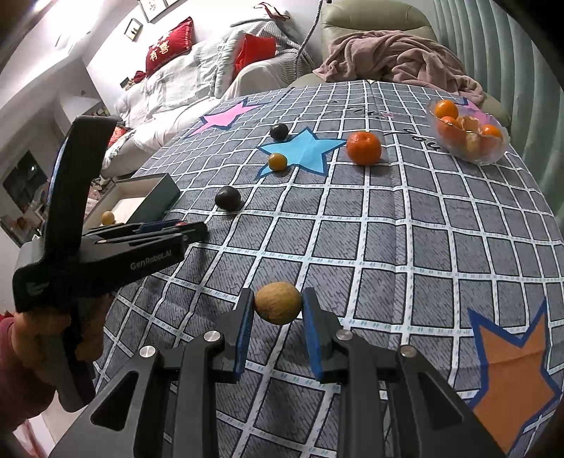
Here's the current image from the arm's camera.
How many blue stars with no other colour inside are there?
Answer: Just one
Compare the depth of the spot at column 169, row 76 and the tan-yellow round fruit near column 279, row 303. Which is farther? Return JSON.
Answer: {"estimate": "spot at column 169, row 76"}
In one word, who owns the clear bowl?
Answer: Unknown
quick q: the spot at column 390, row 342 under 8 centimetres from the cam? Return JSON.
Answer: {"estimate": false}
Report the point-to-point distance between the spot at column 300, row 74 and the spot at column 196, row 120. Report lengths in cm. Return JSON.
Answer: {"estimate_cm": 77.9}
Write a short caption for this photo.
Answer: A black gripper reaches for a small round object on a table with a grid-patterned cover, with fruit and star shapes nearby.
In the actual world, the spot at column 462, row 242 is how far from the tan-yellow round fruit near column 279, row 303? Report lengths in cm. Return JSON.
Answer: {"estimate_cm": 15.3}
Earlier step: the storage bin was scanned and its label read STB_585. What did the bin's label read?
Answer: STB_585
